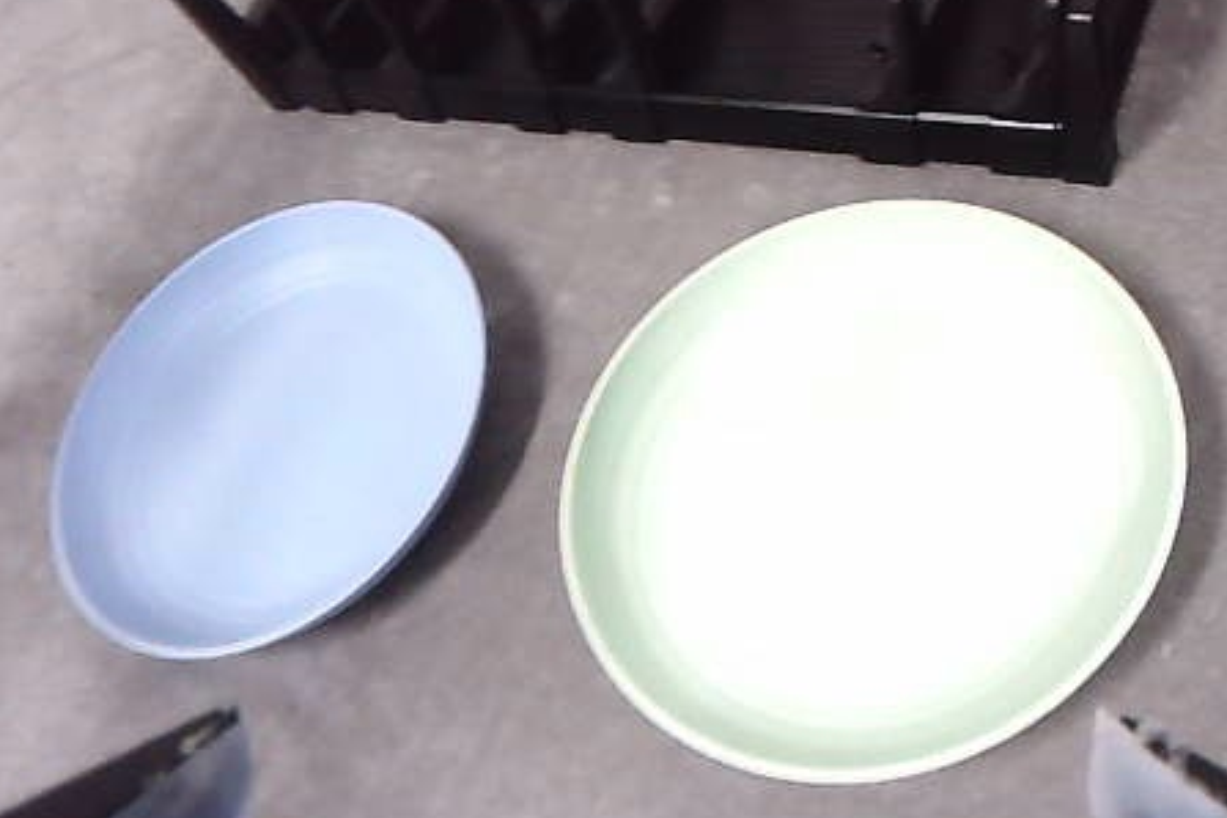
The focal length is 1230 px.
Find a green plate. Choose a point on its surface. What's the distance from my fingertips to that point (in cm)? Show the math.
Where the fingertips would meet: at (698, 742), depth ≈ 13.4 cm
Green plate: at (877, 481), depth ≈ 41.3 cm
Forward = object depth − fingertip depth = 41.3 − 13.4 = 27.9 cm
Right of the fingertips ≈ 5.9 cm
Down from the fingertips ≈ -3.3 cm
Straight-line distance = √(forward² + right² + down²) = √(27.9² + 5.9² + (-3.3)²) = 28.7 cm
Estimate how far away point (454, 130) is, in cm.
55.4
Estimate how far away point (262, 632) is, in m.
0.450
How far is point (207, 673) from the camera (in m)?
0.477
